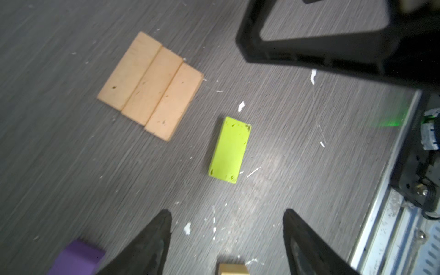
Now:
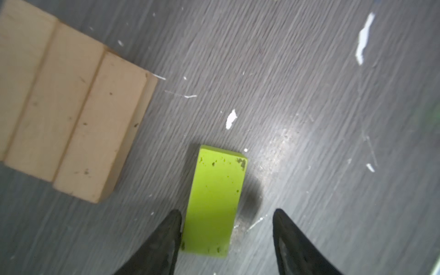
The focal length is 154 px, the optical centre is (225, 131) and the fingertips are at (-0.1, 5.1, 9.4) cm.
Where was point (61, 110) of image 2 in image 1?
[156, 87]
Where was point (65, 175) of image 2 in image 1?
[152, 122]
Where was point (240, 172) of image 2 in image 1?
[247, 132]
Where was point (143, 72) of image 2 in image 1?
[199, 74]
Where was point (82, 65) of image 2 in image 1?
[170, 67]
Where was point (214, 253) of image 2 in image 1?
[229, 179]
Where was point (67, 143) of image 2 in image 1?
[156, 105]
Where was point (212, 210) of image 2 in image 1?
[231, 151]
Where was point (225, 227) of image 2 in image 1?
[236, 162]
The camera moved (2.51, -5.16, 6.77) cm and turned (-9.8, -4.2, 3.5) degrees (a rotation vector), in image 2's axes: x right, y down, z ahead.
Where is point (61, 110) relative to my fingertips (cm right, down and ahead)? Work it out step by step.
Same point in image 1: (156, 87)
Lens distortion: small
Without the rotation = (156, 87) rotated by (9.8, 4.2, -3.5) degrees = (162, 63)
Parallax in x = 162 - 61 = 101 px
Pixels from centre = 162 - 225 = -63 px
Depth = (focal length * move right - pixels from centre * move ahead) / parallax = (154 * 2.51 - (-63) * 6.77) / 101 = (386.54 - (-426.51)) / 101 = 813.05 / 101 = 8.0 cm
Right of the camera = (x - centre x) * depth / focal length = (61 - 225) * 8.0 / 154 = -8.5 cm
Down from the camera = (y - centre y) * depth / focal length = (110 - 131) * 8.0 / 154 = -1.1 cm
From the fingertips = (right, down, depth) - fingertips = (-8.5, -1.1, 8.0) - (-0.1, 5.1, 9.4) = (-8.4, -6.2, -1.4) cm
Would closing now pinch that exact spot? no
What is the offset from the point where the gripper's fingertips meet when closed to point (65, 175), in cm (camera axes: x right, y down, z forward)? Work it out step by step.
Same point in image 1: (152, 122)
Lens distortion: small
Without the rotation = (152, 122) rotated by (9.8, 4.2, -3.5) degrees = (163, 100)
Parallax in x = 163 - 65 = 98 px
Pixels from centre = 163 - 225 = -62 px
Depth = (focal length * move right - pixels from centre * move ahead) / parallax = (154 * 2.51 - (-62) * 6.77) / 98 = (386.54 - (-419.74)) / 98 = 806.28 / 98 = 8.2 cm
Right of the camera ~ -8.6 cm
Down from the camera ~ 2.2 cm
From the fingertips = (right, down, depth) - fingertips = (-8.6, 2.2, 8.2) - (-0.1, 5.1, 9.4) = (-8.5, -2.9, -1.2) cm
Would closing now pinch that exact spot? no
